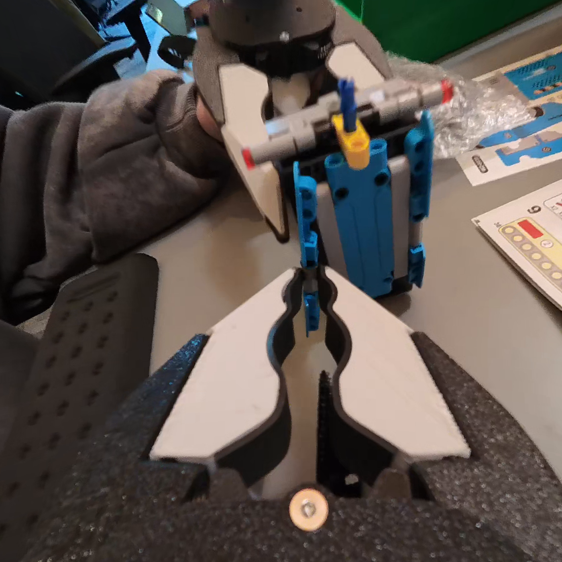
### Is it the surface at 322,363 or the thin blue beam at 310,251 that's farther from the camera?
surface at 322,363

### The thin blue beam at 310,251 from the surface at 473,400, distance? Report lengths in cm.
8.0

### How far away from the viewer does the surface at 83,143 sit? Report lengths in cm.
30.3

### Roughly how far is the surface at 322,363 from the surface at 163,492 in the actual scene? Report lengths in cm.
14.3

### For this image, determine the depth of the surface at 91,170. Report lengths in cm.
30.4

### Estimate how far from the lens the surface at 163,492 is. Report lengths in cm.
5.7

